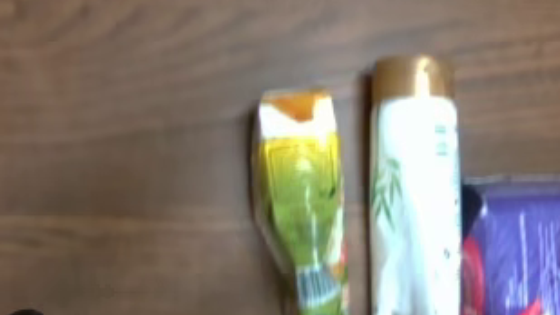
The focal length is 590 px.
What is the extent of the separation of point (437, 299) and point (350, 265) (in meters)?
0.068

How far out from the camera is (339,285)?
0.302 m

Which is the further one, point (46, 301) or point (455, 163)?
point (46, 301)

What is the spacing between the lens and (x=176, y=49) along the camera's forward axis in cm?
35.7

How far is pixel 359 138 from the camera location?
1.188 feet

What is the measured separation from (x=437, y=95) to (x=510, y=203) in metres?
0.072

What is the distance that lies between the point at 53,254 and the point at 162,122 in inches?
3.72

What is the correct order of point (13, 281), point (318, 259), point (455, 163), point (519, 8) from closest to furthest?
point (318, 259) < point (455, 163) < point (13, 281) < point (519, 8)

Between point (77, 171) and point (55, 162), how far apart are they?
0.013 m

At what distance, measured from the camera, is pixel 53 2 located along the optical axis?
35.3 cm

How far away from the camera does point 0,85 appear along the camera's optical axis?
34.9cm

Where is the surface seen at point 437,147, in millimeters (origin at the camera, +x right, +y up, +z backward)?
(86, 5, -312)

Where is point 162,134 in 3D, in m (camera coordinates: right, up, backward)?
(-0.067, 0.013, -0.354)

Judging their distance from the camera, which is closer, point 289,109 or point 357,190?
point 289,109

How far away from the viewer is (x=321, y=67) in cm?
36.3

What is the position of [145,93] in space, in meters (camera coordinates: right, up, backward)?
(-0.077, 0.038, -0.354)

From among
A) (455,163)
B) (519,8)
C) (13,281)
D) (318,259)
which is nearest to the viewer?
(318,259)

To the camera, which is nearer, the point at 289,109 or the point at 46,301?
the point at 289,109

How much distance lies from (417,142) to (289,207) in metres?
0.078

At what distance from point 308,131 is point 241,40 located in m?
0.090

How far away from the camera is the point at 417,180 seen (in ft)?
1.024

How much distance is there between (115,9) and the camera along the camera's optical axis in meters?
0.356

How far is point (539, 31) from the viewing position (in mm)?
375
